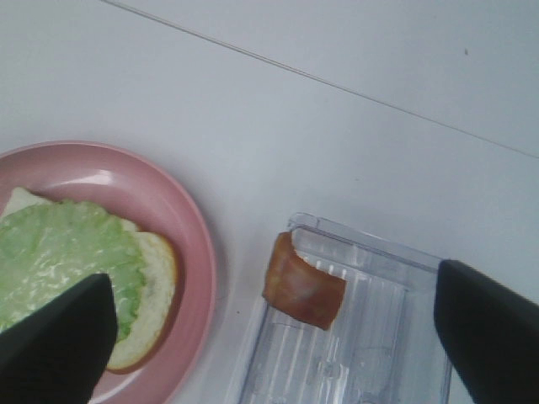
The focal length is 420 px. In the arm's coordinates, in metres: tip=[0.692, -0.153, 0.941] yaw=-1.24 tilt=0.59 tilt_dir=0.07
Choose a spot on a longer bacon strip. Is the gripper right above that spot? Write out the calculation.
Longer bacon strip: at (307, 294)
Spot straight below the gripper: (220, 283)
Gap right in the picture ≈ 0.069 m
Gap up in the picture ≈ -0.008 m
Picture right, in the arm's axes = (cos(yaw), sin(yaw)) = (cos(-1.24), sin(-1.24)) = (0.325, -0.946)
Picture up, in the arm's axes = (-sin(yaw), cos(yaw)) = (0.946, 0.325)
Move = gap right · picture right + gap up · picture up = 0.069 · (0.325, -0.946) + (-0.008) · (0.946, 0.325) = (0.015, -0.068) m
Target = tip + move = (0.692, -0.153) + (0.015, -0.068) = (0.707, -0.221) m
Length of the move = √(0.015² + (-0.068)²) = 0.070 m
Lined up (within 0.02 m)? 0.070 ≥ 0.02, so no
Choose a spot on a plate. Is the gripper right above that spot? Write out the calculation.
Plate: at (104, 174)
Spot straight below the gripper: (220, 283)
Gap right in the picture ≈ -0.088 m
Gap up in the picture ≈ 0.082 m
Picture right, in the arm's axes = (cos(yaw), sin(yaw)) = (cos(-1.24), sin(-1.24)) = (0.325, -0.946)
Picture up, in the arm's axes = (-sin(yaw), cos(yaw)) = (0.946, 0.325)
Move = gap right · picture right + gap up · picture up = -0.088 · (0.325, -0.946) + 0.082 · (0.946, 0.325) = (0.049, 0.110) m
Target = tip + move = (0.692, -0.153) + (0.049, 0.110) = (0.741, -0.043) m
Length of the move = √(0.049² + 0.110²) = 0.120 m
Lined up (within 0.02 m)? 0.120 ≥ 0.02, so no
